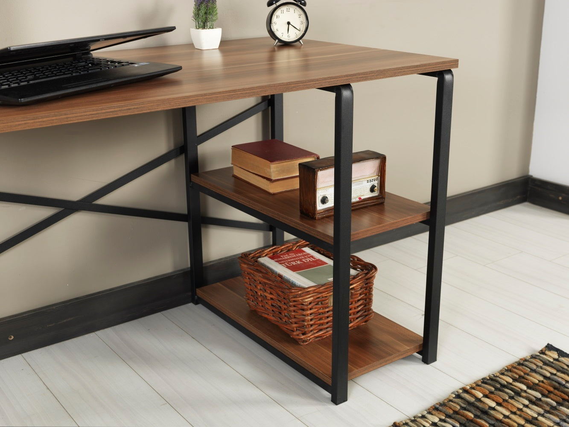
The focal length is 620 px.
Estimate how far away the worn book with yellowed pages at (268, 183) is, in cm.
182.1
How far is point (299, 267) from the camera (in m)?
1.952
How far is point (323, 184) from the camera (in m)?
1.671
